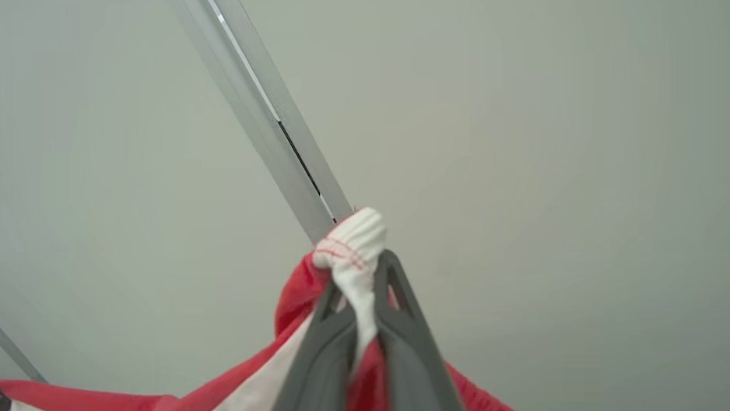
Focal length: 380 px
camera range to point <707, 61>: 13.1 inches
point <24, 27> camera depth: 21.3 inches
which farther point <446, 240> or point <580, 81>: Point <446, 240>
distance point <636, 88> to point <580, 81>: 1.9 inches
Euclidean distance point <443, 117> to point <446, 240>: 5.6 inches
point <636, 88> camera distance: 14.0 inches
point <443, 117> depth from viewpoint: 16.3 inches
depth to point <419, 32>: 15.5 inches
